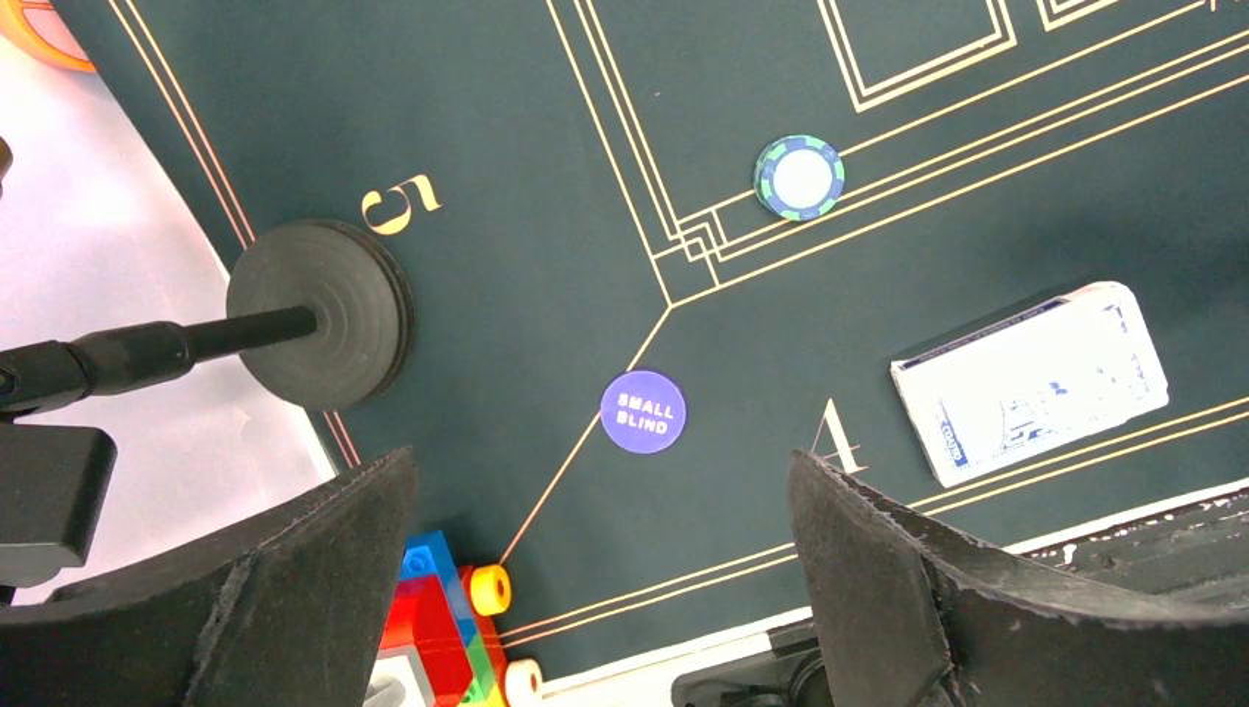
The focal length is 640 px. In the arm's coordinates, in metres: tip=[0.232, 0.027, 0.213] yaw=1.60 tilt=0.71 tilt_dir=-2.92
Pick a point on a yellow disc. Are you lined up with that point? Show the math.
Yellow disc: pixel (488, 585)
Spot straight below the gripper: (673, 349)
Offset right in the image ≈ -0.102 m
Offset up in the image ≈ -0.139 m
Image right, in the arm's axes = (cos(yaw), sin(yaw)) = (cos(1.60), sin(1.60)) = (-0.029, 1.000)
Image up, in the arm's axes = (-sin(yaw), cos(yaw)) = (-1.000, -0.029)
Move = offset right × image right + offset up × image up = -0.102 × (-0.029, 1.000) + (-0.139) × (-1.000, -0.029) = (0.142, -0.098) m
Goal = tip + move = (0.232, 0.027) + (0.142, -0.098) = (0.374, -0.071) m
Distance to move = √(0.142² + (-0.098)²) = 0.173 m
Lined up (within 0.02 m)? 0.173 ≥ 0.02, so no
